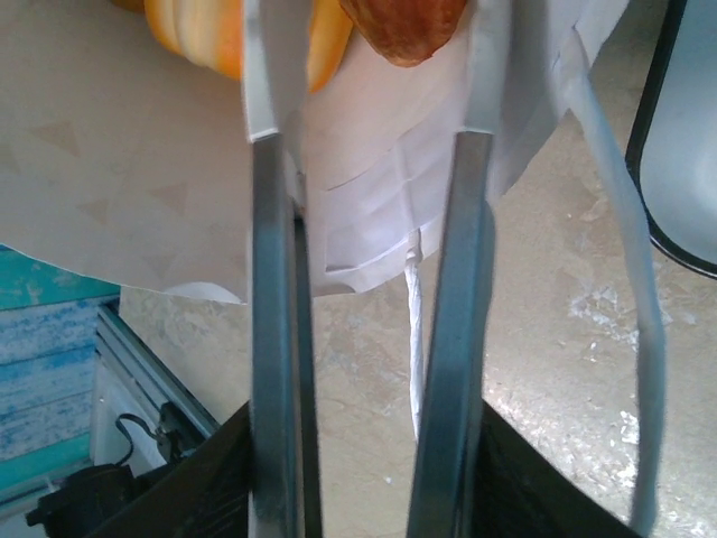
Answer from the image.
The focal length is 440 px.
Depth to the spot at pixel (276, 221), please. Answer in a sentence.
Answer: The z-distance from the camera to the spot at pixel (276, 221) is 8.4 centimetres.
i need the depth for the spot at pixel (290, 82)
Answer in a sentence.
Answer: Seen from the camera, the spot at pixel (290, 82) lies at a depth of 9.3 centimetres.
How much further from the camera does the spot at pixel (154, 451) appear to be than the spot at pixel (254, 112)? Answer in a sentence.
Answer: The depth gap between the spot at pixel (254, 112) and the farther spot at pixel (154, 451) is 45.6 centimetres.
